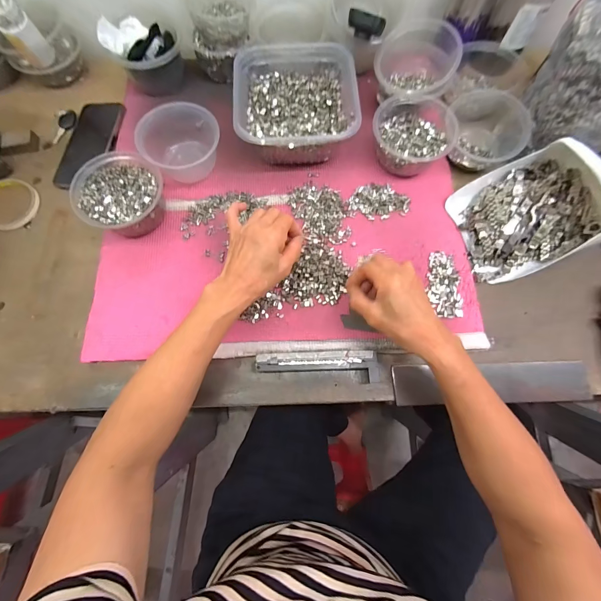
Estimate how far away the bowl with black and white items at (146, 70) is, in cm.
49.5
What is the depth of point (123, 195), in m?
0.392
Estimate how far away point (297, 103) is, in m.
0.424
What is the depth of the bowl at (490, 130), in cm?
46.5
